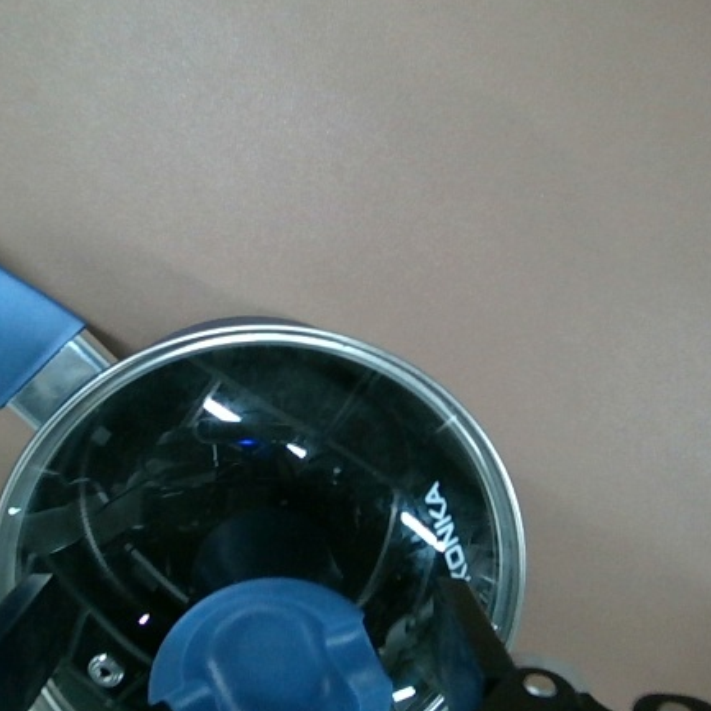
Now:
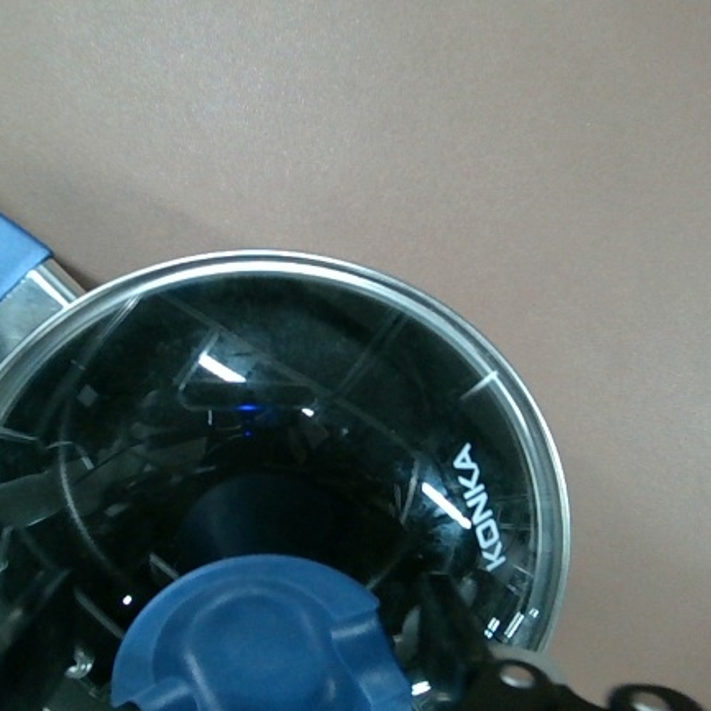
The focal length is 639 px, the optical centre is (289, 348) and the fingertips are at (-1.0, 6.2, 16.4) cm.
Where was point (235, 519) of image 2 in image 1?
[243, 547]
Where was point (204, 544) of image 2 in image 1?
[217, 568]
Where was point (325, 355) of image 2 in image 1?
[316, 400]
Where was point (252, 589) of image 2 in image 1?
[261, 607]
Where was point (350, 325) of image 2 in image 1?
[337, 375]
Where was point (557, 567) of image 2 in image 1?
[516, 578]
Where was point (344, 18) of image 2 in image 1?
[329, 108]
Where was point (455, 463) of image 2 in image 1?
[426, 499]
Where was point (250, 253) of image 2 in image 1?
[254, 328]
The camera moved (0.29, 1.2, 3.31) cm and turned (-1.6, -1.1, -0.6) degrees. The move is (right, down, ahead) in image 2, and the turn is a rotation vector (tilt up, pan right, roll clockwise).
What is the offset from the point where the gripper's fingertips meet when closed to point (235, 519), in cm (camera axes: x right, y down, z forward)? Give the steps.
In image 1: (243, 547)
Lens distortion: small
Corrected for the turn = (243, 547) rotated by (1.6, 1.1, 0.6) degrees = (254, 527)
Parallax in x = 254 - 235 = 19 px
Pixels from centre = 254 - 289 = -35 px
Depth = (focal length × move right - pixels from centre × move ahead) / parallax = (639 × 0.29 - (-35) × 3.31) / 19 = (185.31 - (-115.85)) / 19 = 301.16 / 19 = 15.9 cm
Right of the camera = (x - centre x) × depth / focal length = (235 - 289) × 15.9 / 639 = -1.3 cm
Down from the camera = (y - centre y) × depth / focal length = (519 - 348) × 15.9 / 639 = 4.3 cm
Offset = (right, down, depth) - fingertips = (-1.3, 4.3, 15.9) - (-1.0, 6.2, 16.4) = (-0.3, -1.9, -0.5) cm
If I closed now, would that point be between the fingertips? no
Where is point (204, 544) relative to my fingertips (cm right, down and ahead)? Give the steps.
In image 1: (217, 568)
Lens distortion: small
Corrected for the turn = (217, 568) rotated by (1.6, 1.1, 0.6) degrees = (228, 547)
Parallax in x = 228 - 204 = 24 px
Pixels from centre = 228 - 289 = -61 px
Depth = (focal length × move right - pixels from centre × move ahead) / parallax = (639 × 0.29 - (-61) × 3.31) / 24 = (185.31 - (-201.91)) / 24 = 387.22 / 24 = 16.1 cm
Right of the camera = (x - centre x) × depth / focal length = (204 - 289) × 16.1 / 639 = -2.1 cm
Down from the camera = (y - centre y) × depth / focal length = (544 - 348) × 16.1 / 639 = 4.9 cm
Offset = (right, down, depth) - fingertips = (-2.1, 4.9, 16.1) - (-1.0, 6.2, 16.4) = (-1.1, -1.3, -0.3) cm
If I closed now, would that point be between the fingertips? maybe
